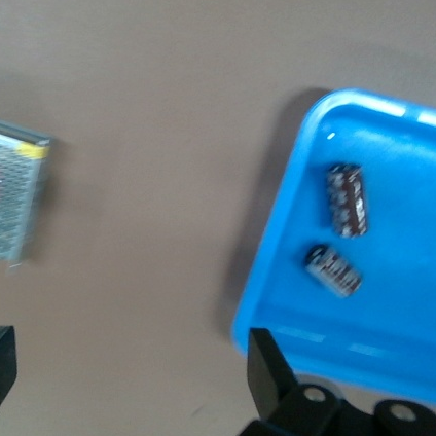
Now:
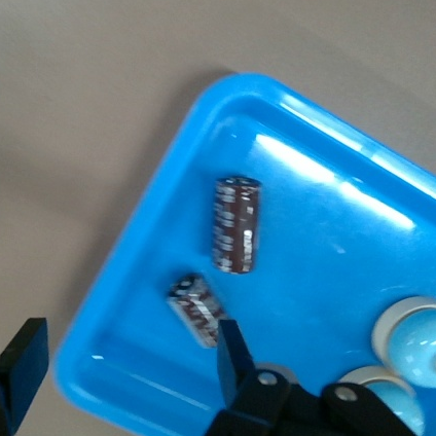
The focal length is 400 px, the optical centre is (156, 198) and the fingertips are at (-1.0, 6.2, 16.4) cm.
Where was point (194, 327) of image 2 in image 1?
[333, 282]
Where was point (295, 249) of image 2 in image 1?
[397, 207]
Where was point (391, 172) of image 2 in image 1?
out of view
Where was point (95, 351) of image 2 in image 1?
[258, 320]
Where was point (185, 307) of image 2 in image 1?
[322, 270]
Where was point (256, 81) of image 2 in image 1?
[347, 94]
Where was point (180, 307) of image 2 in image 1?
[318, 271]
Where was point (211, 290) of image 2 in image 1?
[338, 253]
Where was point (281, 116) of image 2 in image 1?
[368, 114]
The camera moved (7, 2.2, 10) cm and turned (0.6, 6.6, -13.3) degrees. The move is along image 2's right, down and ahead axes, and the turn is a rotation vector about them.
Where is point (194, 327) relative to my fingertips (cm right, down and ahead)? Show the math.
In image 1: (333, 282)
Lens distortion: small
Without the rotation = (333, 282) rotated by (-0.6, -6.6, 13.3) degrees = (258, 315)
Disparity in x = 258 − 194 = 64 px
Pixels from centre = 258 − 156 = 102 px
Depth = (focal length × move right − pixels from centre × move ahead) ÷ disparity = (400 × 7 − 102 × 10) ÷ 64 = (2800 − 1020) ÷ 64 = 1780 ÷ 64 = 27.8 cm
Right of the camera = (x − centre x) × depth ÷ focal length = (194 − 156) × 27.8 ÷ 400 = 2.6 cm
Down from the camera = (y − centre y) × depth ÷ focal length = (327 − 198) × 27.8 ÷ 400 = 9.0 cm
From the fingertips = (right, down, depth) − fingertips = (2.6, 9.0, 27.8) − (-1.0, 6.2, 16.4) = (3.6, 2.8, 11.4) cm
Between the fingers? no
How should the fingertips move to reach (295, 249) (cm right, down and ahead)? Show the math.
In image 1: (397, 207)
Lens distortion: small
Without the rotation = (397, 207) rotated by (-0.6, -6.6, 13.3) degrees = (330, 257)
Disparity in x = 330 − 295 = 35 px
Pixels from centre = 330 − 156 = 174 px
Depth = (focal length × move right − pixels from centre × move ahead) ÷ disparity = (400 × 7 − 174 × 10) ÷ 35 = (2800 − 1740) ÷ 35 = 1060 ÷ 35 = 30.3 cm
Right of the camera = (x − centre x) × depth ÷ focal length = (295 − 156) × 30.3 ÷ 400 = 10.5 cm
Down from the camera = (y − centre y) × depth ÷ focal length = (249 − 198) × 30.3 ÷ 400 = 3.9 cm
From the fingertips = (right, down, depth) − fingertips = (10.5, 3.9, 30.3) − (-1.0, 6.2, 16.4) = (11.5, -2.3, 13.9) cm
Between the fingers? no
